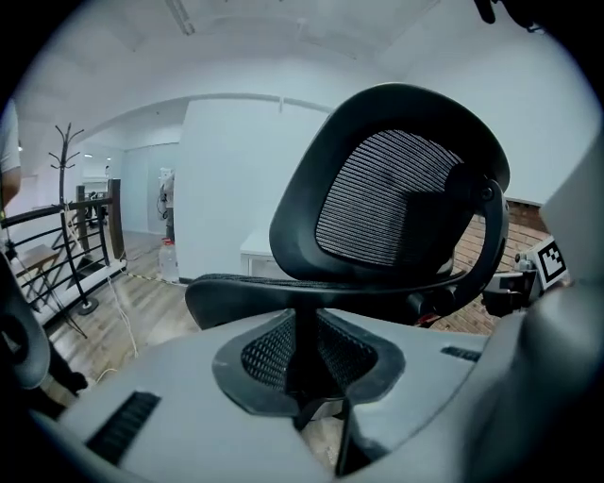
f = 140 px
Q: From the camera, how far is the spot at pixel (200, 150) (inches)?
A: It's roughly 44 in from the lens.
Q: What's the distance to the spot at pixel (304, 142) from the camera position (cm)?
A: Looks like 129 cm.
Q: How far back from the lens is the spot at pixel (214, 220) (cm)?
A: 136 cm or so.
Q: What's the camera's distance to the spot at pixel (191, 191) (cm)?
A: Somewhere near 122 cm.
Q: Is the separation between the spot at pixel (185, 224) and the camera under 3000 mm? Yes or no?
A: yes
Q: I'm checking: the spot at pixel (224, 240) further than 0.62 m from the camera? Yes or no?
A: yes
